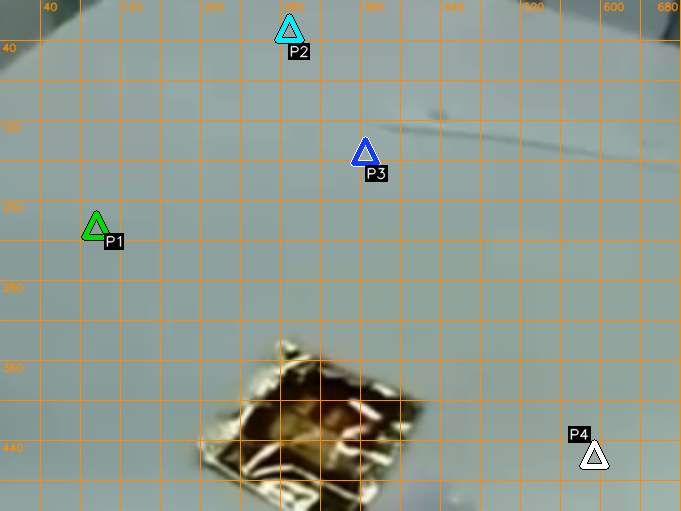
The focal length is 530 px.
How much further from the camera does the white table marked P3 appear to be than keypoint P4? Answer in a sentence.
My estimate is 16.7 centimeters.
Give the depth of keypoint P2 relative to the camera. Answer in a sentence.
I'd estimate 57.3 centimeters.
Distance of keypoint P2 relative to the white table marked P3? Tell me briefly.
Around 30.8 centimeters, point to point.
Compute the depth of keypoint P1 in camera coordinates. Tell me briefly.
Roughly 28.2 centimeters from the viewpoint.
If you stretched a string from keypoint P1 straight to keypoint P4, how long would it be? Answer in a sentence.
That's roughly 27.6 centimeters.
